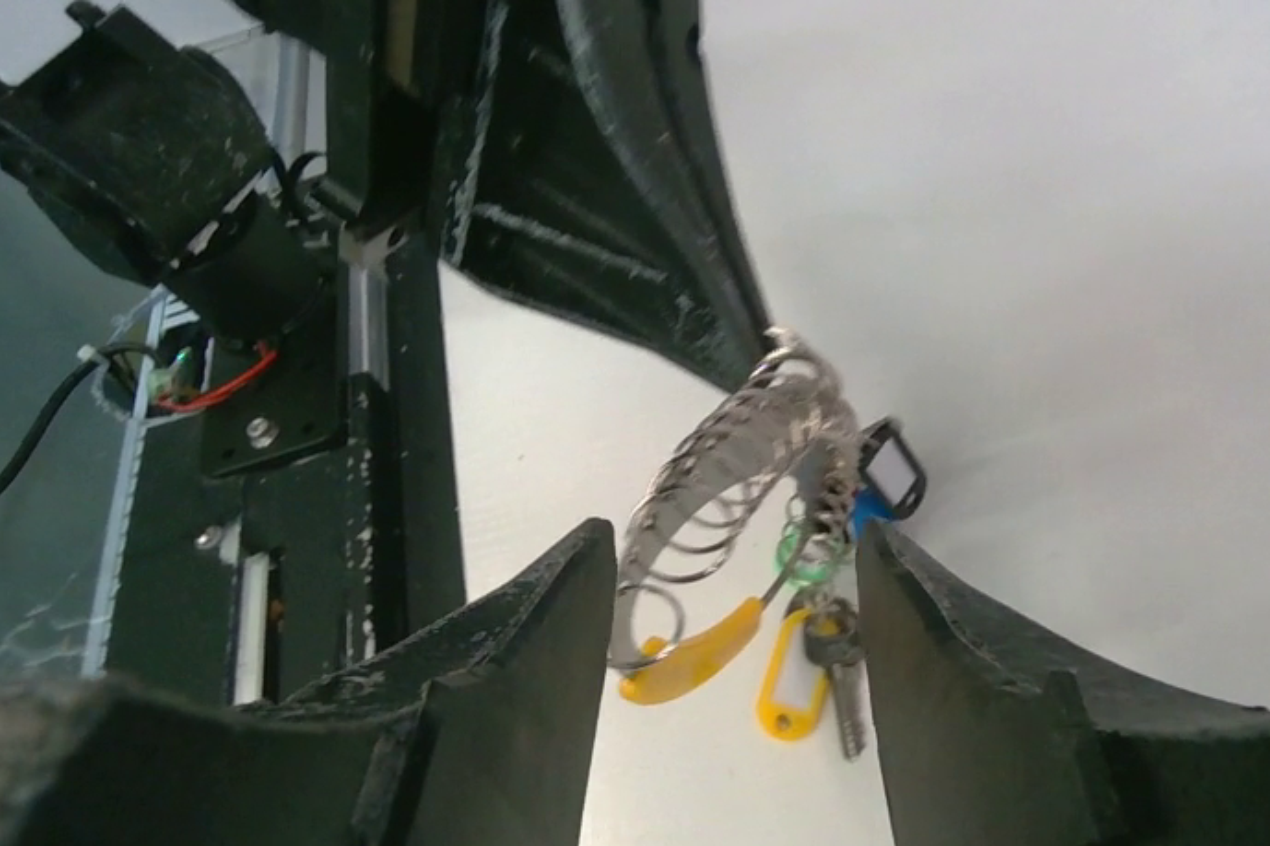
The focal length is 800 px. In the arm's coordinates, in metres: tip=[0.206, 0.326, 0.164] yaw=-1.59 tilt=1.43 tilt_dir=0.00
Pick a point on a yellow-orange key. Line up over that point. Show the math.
Yellow-orange key: at (793, 692)
Spot straight below the gripper: (817, 714)
Error right in the picture ≈ -0.008 m
Error up in the picture ≈ 0.008 m
Picture right, in the arm's axes = (cos(yaw), sin(yaw)) = (cos(-1.59), sin(-1.59)) = (-0.019, -1.000)
Picture up, in the arm's axes = (-sin(yaw), cos(yaw)) = (1.000, -0.019)
Move = error right × picture right + error up × picture up = -0.008 × (-0.019, -1.000) + 0.008 × (1.000, -0.019) = (0.008, 0.008) m
Goal = tip + move = (0.206, 0.326) + (0.008, 0.008) = (0.214, 0.334) m
Distance to move = √(0.008² + 0.008²) = 0.011 m
Lined up to begin with (within 0.02 m)? 0.011 < 0.02, so yes
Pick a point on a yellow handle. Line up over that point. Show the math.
Yellow handle: at (653, 686)
Spot straight below the gripper: (817, 714)
Error right in the picture ≈ -0.031 m
Error up in the picture ≈ -0.014 m (measured in the arm's xy plane; from this camera angle, the point appears above the landing spot)
Picture right, in the arm's axes = (cos(yaw), sin(yaw)) = (cos(-1.59), sin(-1.59)) = (-0.019, -1.000)
Picture up, in the arm's axes = (-sin(yaw), cos(yaw)) = (1.000, -0.019)
Move = error right × picture right + error up × picture up = -0.031 × (-0.019, -1.000) + (-0.014) × (1.000, -0.019) = (-0.013, 0.031) m
Goal = tip + move = (0.206, 0.326) + (-0.013, 0.031) = (0.193, 0.357) m
Distance to move = √((-0.013)² + 0.031²) = 0.034 m
Lined up to begin with (within 0.02 m)? 0.034 ≥ 0.02, so no
